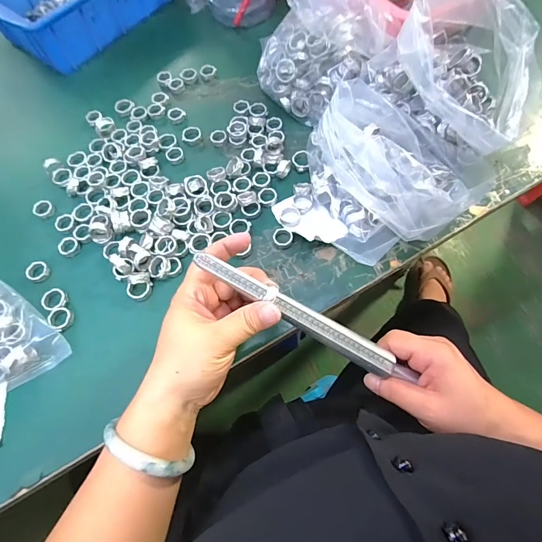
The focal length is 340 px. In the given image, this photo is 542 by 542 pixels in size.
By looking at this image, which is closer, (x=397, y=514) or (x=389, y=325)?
(x=397, y=514)

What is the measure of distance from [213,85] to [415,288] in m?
0.827

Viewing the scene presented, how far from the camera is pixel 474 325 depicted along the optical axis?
1.066 meters

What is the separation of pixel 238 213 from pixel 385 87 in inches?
8.20

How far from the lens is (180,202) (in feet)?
1.216

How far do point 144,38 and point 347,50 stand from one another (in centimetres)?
32.0

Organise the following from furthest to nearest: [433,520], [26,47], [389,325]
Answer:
[389,325] > [26,47] > [433,520]

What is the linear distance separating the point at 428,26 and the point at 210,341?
323mm

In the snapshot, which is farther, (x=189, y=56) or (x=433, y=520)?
(x=189, y=56)

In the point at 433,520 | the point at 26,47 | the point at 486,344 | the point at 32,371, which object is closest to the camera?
the point at 433,520

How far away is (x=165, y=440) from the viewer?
0.238 m

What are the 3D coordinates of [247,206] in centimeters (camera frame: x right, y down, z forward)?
(-2.5, -6.9, 36.8)

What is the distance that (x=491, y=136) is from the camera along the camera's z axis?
316 mm

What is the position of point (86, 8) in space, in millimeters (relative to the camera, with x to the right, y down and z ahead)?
(-242, -345, 452)

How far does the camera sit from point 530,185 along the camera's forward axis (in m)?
0.367

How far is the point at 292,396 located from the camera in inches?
38.96

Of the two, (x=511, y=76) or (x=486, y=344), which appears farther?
(x=486, y=344)

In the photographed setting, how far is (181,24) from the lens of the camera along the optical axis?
516mm

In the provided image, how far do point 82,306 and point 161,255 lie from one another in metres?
0.091

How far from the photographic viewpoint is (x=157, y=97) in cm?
44.3

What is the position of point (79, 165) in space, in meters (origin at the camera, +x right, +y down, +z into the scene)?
(-0.227, -0.124, 0.406)

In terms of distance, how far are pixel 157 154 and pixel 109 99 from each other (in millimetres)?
135

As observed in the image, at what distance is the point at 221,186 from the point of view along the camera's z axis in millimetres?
385
